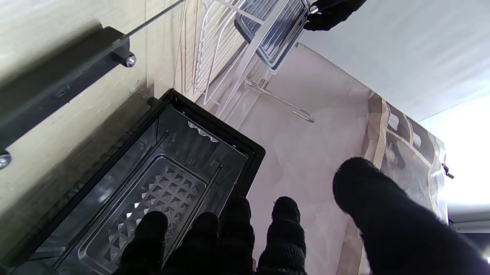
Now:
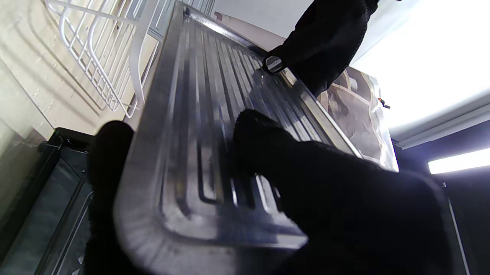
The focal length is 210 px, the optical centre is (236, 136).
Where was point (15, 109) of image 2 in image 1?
[154, 63]
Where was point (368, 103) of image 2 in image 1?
[429, 165]
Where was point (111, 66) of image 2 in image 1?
[210, 58]
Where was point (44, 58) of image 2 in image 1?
[182, 34]
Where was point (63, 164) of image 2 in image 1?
[162, 118]
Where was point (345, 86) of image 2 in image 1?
[407, 140]
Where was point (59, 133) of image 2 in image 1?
[173, 91]
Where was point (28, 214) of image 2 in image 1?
[132, 144]
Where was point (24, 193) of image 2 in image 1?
[136, 127]
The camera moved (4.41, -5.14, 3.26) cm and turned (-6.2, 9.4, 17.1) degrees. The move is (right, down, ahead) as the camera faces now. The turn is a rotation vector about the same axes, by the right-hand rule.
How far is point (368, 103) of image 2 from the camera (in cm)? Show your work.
Match in image 1: (429, 165)
Lens distortion: small
With the camera's turn undone = (429, 165) rotated by (6.2, -9.4, -17.1) degrees = (371, 94)
Parallax in y = 94 - 103 = -9 px, too small to triangulate
Depth ≈ 101.8 cm
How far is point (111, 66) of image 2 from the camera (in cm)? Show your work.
Match in image 1: (210, 58)
Lens distortion: small
With the camera's turn undone = (210, 58) rotated by (6.2, -9.4, -17.1) degrees = (145, 45)
Parallax in x = 145 - 111 = 34 px
Pixels from centre = 145 - 236 = -91 px
Depth = (focal length × move right - pixels from centre × move ahead) / parallax = (210 × 4.41 - (-91) × 3.26) / 34 = (926.1 - (-296.66)) / 34 = 1222.76 / 34 = 36.0 cm
